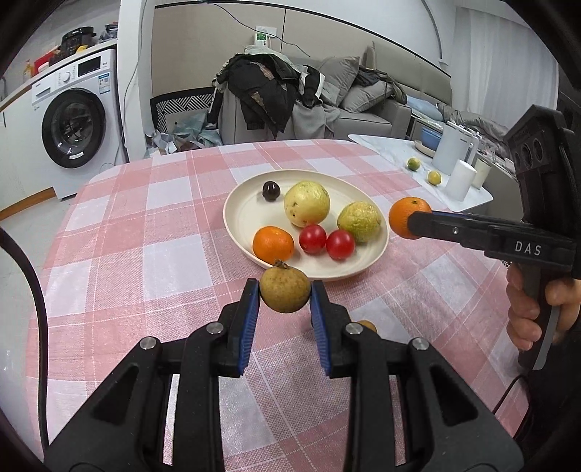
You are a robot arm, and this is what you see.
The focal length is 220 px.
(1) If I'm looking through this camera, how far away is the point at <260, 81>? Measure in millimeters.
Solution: Approx. 881 mm.
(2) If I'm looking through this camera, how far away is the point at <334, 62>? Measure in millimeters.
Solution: Approx. 1220 mm.
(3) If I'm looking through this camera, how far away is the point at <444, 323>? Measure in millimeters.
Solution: Approx. 180 mm.
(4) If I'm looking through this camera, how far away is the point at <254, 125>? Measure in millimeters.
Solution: Approx. 1000 mm.
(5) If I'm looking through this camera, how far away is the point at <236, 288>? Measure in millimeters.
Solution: Approx. 202 mm.
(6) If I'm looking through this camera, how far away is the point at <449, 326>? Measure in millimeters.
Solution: Approx. 176 mm.
